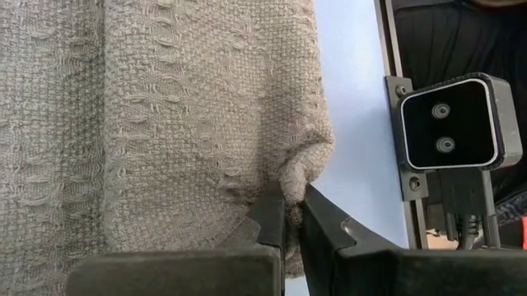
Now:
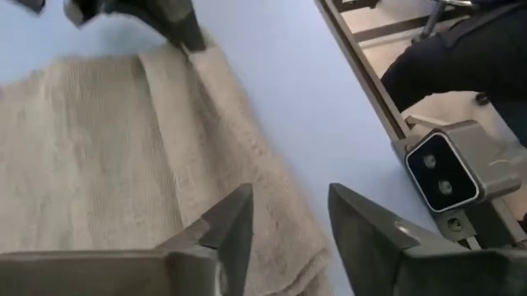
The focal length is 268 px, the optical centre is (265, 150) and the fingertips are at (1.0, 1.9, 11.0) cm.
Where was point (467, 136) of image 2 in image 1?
[502, 94]
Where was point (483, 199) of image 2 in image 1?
[496, 168]
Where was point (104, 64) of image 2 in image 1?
out of view
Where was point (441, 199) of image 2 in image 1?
[429, 155]
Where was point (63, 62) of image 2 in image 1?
out of view
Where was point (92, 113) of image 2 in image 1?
out of view
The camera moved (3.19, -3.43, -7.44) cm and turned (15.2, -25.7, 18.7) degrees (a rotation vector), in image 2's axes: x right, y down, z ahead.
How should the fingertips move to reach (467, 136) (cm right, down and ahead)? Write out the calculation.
In image 1: (502, 94)
Lens distortion: small
Without the rotation = (502, 94) rotated by (-15.2, 25.7, -18.7) degrees = (784, 0)
Shift in x = 784 - 467 = 317 px
Pixels from centre = 784 - 265 = 519 px
Depth = (focal length × move right - pixels from centre × move ahead) / shift = (268 × 3.19 - 519 × (-7.44)) / 317 = (854.92 - (-3861.36)) / 317 = 4716.28 / 317 = 14.9 cm
Right of the camera ≈ 11.4 cm
Down from the camera ≈ -0.8 cm
Offset = (right, down, depth) - fingertips = (11.4, -0.8, 14.9) - (1.0, 1.9, 11.0) = (10.4, -2.7, 3.9) cm
Would closing now pinch that exact spot? no
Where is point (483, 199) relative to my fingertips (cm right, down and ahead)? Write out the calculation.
In image 1: (496, 168)
Lens distortion: small
Without the rotation = (496, 168) rotated by (-15.2, 25.7, -18.7) degrees = (890, 112)
Shift in x = 890 - 483 = 407 px
Pixels from centre = 890 - 265 = 625 px
Depth = (focal length × move right - pixels from centre × move ahead) / shift = (268 × 3.19 - 625 × (-7.44)) / 407 = (854.92 - (-4650)) / 407 = 5504.92 / 407 = 13.5 cm
Right of the camera ≈ 11.2 cm
Down from the camera ≈ 2.5 cm
Offset = (right, down, depth) - fingertips = (11.2, 2.5, 13.5) - (1.0, 1.9, 11.0) = (10.2, 0.6, 2.5) cm
Would closing now pinch that exact spot? no
